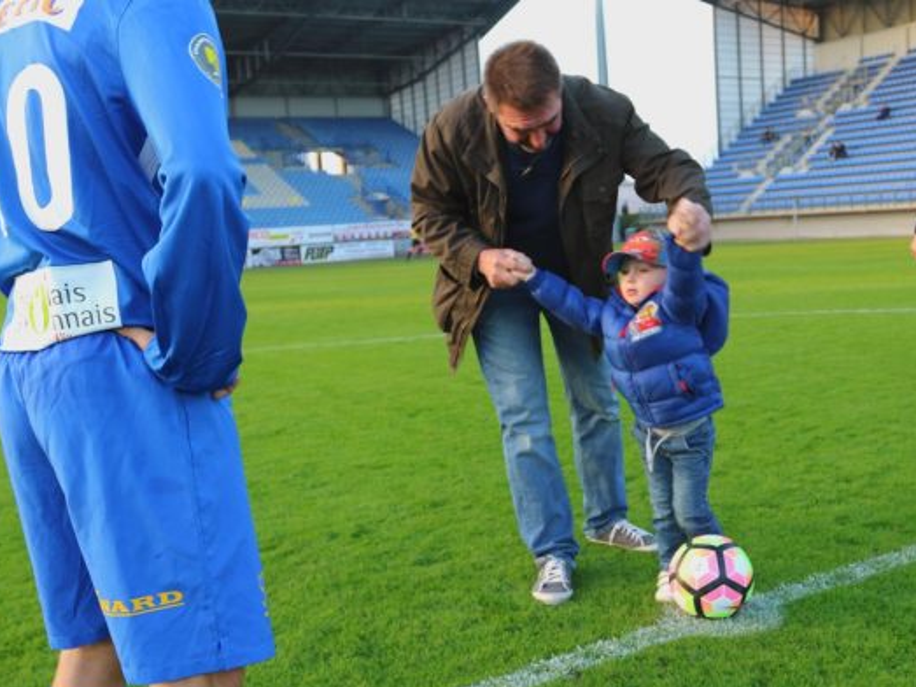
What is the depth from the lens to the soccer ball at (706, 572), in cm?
344.7
